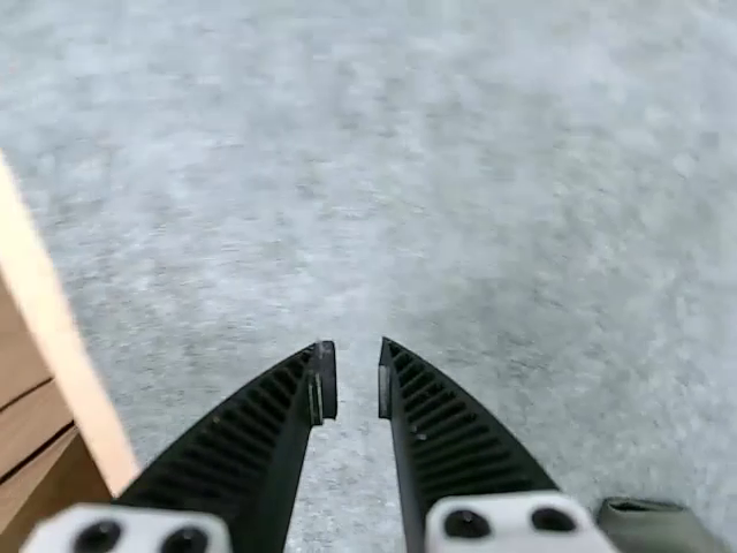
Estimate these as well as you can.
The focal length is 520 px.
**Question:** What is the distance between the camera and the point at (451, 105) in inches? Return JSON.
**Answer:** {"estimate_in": 7.1}

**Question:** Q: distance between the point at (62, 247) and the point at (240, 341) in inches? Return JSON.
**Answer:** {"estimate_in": 3.0}

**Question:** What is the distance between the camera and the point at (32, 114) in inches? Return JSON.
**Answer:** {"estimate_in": 7.1}

